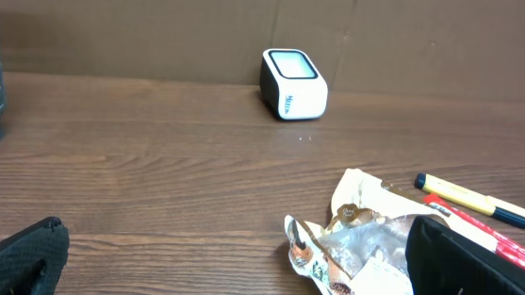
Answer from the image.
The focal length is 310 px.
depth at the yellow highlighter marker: 35 centimetres.
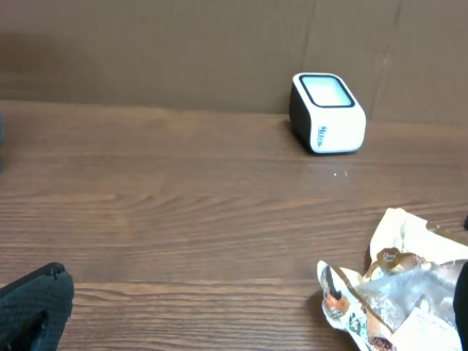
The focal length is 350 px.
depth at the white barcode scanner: 49 centimetres.
